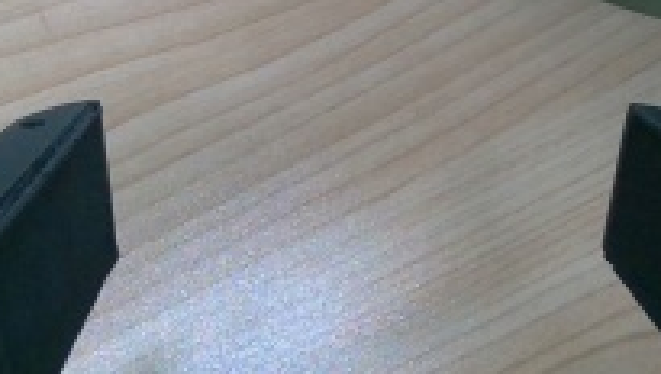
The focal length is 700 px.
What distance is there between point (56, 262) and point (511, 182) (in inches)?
3.98

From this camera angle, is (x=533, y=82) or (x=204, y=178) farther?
(x=533, y=82)

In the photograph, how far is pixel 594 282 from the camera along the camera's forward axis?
143 millimetres

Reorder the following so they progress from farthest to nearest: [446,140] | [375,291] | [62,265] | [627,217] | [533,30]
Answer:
[533,30]
[446,140]
[375,291]
[627,217]
[62,265]

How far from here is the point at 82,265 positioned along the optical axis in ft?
0.31

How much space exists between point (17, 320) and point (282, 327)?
61 millimetres

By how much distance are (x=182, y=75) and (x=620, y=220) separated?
100 mm

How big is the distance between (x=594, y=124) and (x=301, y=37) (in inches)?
2.91

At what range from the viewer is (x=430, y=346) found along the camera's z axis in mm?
132

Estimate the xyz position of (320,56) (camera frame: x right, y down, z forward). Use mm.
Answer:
(-2, -32, 169)

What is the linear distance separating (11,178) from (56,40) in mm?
96

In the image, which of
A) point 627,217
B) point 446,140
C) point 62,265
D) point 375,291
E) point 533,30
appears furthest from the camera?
point 533,30

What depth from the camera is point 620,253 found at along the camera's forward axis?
0.366 ft

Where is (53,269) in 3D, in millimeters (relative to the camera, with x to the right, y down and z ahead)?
(-34, 10, 85)

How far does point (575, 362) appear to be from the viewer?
13.3cm

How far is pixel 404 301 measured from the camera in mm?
136

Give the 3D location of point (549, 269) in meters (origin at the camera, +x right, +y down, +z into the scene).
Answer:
(0.045, 0.017, 0.144)

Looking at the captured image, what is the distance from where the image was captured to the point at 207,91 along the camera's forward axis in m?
0.16

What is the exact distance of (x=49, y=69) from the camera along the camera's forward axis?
0.16 meters

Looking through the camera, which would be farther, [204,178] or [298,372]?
[204,178]

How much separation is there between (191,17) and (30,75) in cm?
4.1

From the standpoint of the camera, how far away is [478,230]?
14.7cm

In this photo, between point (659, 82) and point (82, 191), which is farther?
point (659, 82)
